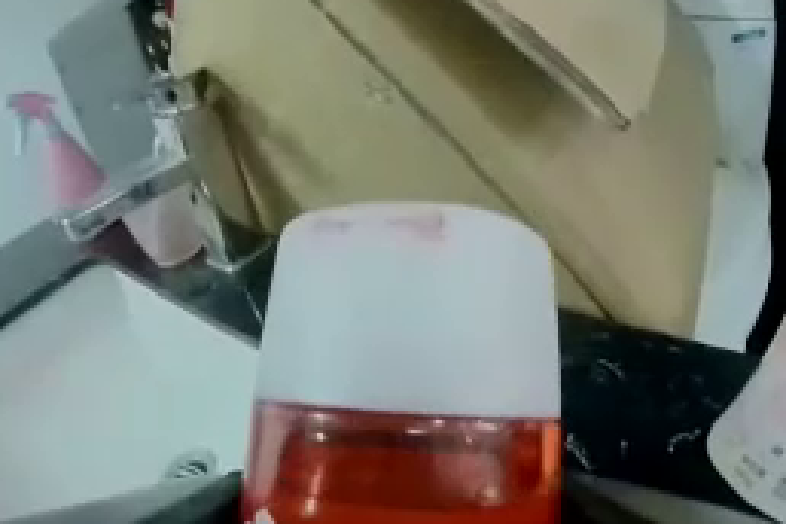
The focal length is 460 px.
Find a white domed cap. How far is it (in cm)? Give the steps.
Pixel: (406, 309)
Edges: (407, 411), (413, 204)
Size in pixels = sqrt((413 - 407)^2 + (411 - 204)^2) = 207 px
Actual size: about 3.6 cm
Distance from the camera = focal length * actual size / size in pixels = 460 * 3.6 / 207 = 8.0 cm
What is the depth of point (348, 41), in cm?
23.2
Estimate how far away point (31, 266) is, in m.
0.516
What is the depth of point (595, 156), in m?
0.268
